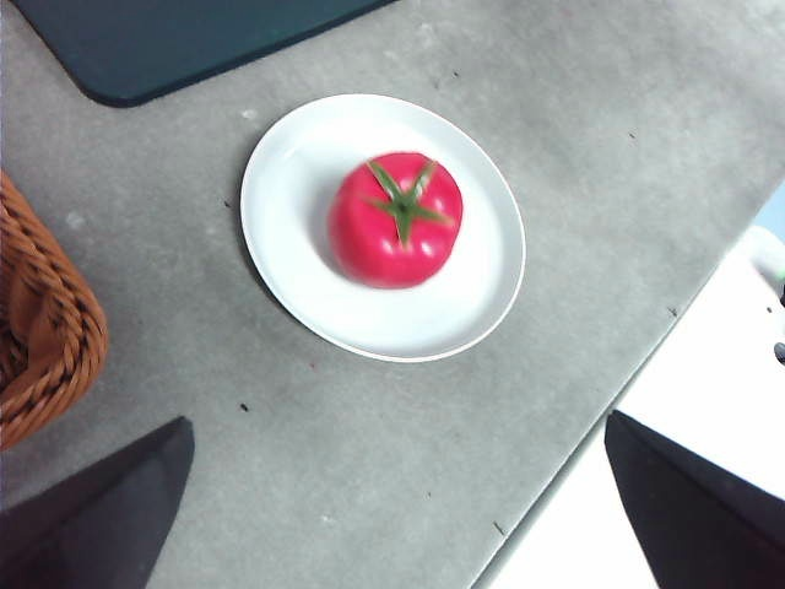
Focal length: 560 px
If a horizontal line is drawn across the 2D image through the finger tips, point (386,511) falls below it.
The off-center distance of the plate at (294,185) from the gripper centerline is 7 centimetres to the left.
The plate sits 35 centimetres from the camera.
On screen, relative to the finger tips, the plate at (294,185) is higher.
